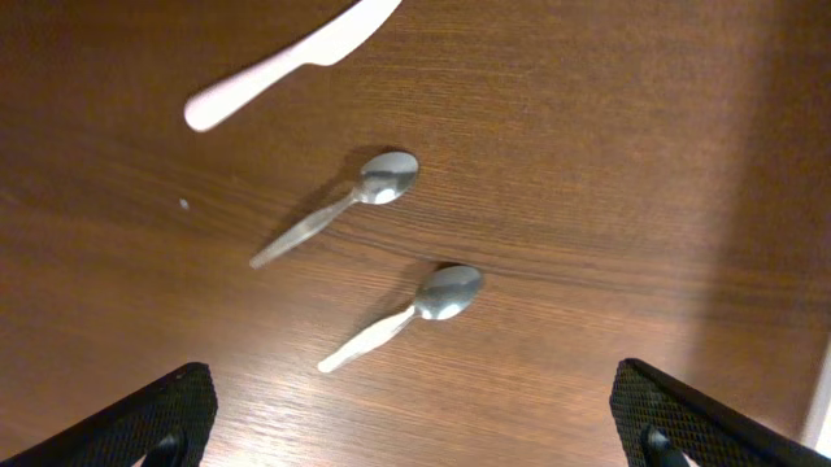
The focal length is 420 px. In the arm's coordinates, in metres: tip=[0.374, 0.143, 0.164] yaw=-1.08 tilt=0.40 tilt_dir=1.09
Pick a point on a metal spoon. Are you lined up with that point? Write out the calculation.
Metal spoon: at (448, 291)
Spot straight below the gripper: (480, 255)
Error right in the image ≈ -0.018 m
Error up in the image ≈ -0.022 m
Image right, in the arm's axes = (cos(yaw), sin(yaw)) = (cos(-1.08), sin(-1.08)) = (0.471, -0.882)
Image up, in the arm's axes = (-sin(yaw), cos(yaw)) = (0.882, 0.471)
Move = error right · image right + error up · image up = -0.018 · (0.471, -0.882) + (-0.022) · (0.882, 0.471) = (-0.028, 0.006) m
New position = tip + move = (0.374, 0.143) + (-0.028, 0.006) = (0.346, 0.149) m
Length of the move = √((-0.028)² + 0.006²) = 0.029 m
Lined up (within 0.02 m)? 0.029 ≥ 0.02, so no
